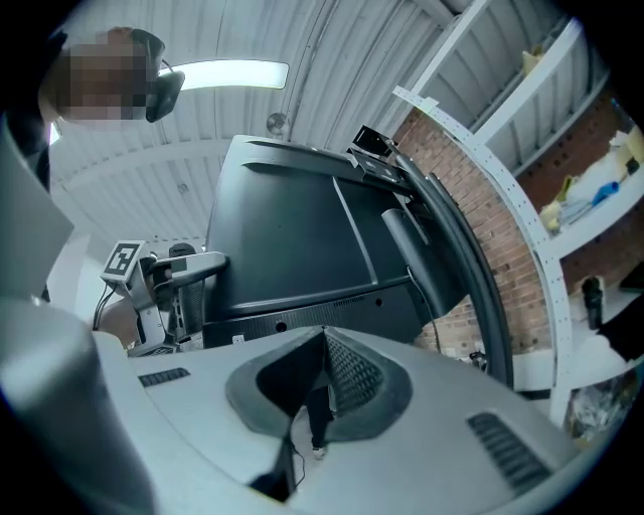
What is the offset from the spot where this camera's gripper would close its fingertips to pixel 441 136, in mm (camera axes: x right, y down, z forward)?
(969, -1017, 747)

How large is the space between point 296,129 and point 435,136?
138.8cm

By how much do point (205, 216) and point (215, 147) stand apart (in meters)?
1.401

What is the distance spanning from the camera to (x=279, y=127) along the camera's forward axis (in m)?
1.003

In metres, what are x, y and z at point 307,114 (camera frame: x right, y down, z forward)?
(-0.159, -1.483, 1.257)

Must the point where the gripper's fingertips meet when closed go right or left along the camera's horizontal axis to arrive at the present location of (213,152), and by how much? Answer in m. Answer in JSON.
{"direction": "left", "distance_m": 1.108}

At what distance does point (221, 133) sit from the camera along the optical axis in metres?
1.173

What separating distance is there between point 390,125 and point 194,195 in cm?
264.3

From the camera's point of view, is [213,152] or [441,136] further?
[213,152]

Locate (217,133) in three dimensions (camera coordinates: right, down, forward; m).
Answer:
(-1.103, -1.284, 1.154)

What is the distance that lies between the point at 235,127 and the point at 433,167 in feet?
6.315

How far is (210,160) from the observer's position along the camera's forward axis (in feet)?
4.581

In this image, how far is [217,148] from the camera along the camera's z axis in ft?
3.948

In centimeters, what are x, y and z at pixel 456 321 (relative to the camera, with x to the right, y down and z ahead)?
(107.2, 53.4, 92.8)

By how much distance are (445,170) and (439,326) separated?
1.302m

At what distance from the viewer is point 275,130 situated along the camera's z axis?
1.022 m

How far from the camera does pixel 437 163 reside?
0.958 meters

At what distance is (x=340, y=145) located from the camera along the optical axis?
1696mm

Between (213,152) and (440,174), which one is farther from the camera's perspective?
(213,152)

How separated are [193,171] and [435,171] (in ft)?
8.553

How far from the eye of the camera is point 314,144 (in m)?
1.620

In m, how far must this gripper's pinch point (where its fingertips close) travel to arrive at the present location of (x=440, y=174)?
1.459

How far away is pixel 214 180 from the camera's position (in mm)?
1658
